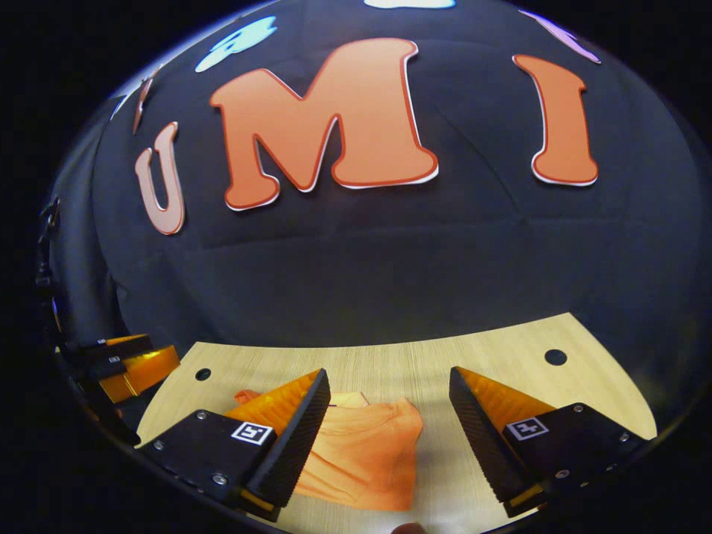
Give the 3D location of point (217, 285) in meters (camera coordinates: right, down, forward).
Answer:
(-0.326, 0.047, 0.490)

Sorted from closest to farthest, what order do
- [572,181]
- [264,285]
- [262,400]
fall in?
1. [262,400]
2. [572,181]
3. [264,285]

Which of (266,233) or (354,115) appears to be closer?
(354,115)

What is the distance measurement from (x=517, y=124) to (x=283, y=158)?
14.89 inches

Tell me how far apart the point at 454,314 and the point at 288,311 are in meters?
0.353

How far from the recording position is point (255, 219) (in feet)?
1.296

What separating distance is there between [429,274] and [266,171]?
1.141 feet

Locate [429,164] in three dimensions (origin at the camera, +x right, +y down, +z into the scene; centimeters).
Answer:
(10.5, -17.4, 31.0)

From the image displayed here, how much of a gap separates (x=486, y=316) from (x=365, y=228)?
1.088 ft

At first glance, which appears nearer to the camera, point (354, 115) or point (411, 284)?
point (354, 115)

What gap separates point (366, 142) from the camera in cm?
30.6

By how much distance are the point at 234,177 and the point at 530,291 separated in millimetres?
625

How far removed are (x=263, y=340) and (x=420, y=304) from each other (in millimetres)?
410

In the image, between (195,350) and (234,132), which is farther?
(195,350)

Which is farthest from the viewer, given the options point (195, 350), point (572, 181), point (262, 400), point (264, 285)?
point (195, 350)

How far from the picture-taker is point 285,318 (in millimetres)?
511

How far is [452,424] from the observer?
280 millimetres

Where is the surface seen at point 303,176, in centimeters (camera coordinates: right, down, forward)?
(-8.5, -16.1, 34.4)

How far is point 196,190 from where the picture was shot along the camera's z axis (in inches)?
14.92

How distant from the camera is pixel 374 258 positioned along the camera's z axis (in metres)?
0.405

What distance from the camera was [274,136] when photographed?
0.315 metres

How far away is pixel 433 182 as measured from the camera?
12.73 inches

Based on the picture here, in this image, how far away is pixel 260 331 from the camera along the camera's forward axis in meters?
0.546
